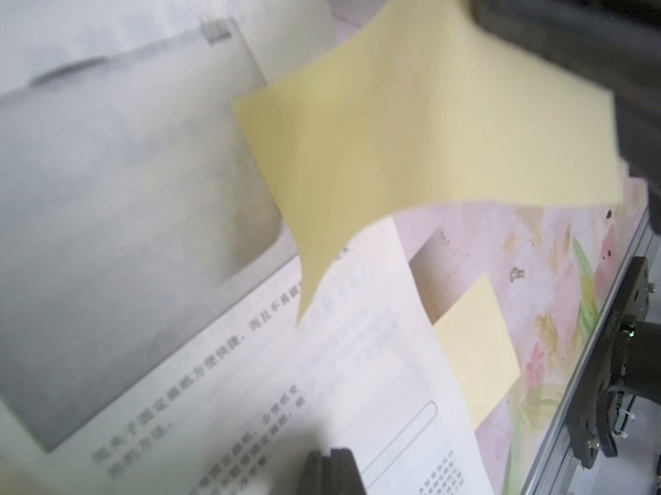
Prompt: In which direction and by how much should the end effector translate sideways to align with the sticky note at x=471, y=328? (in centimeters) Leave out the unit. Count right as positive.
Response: +6.3

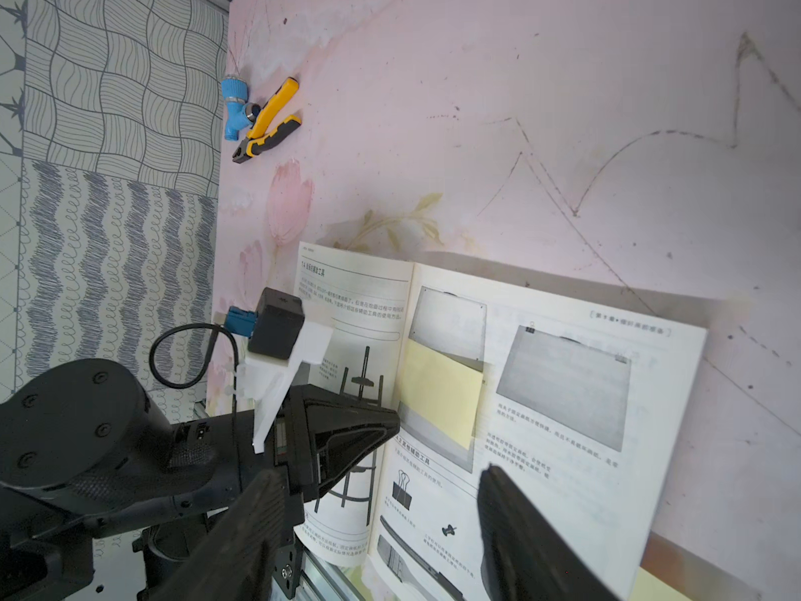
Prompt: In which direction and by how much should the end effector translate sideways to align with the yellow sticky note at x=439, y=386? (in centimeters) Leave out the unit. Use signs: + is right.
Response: +4.7

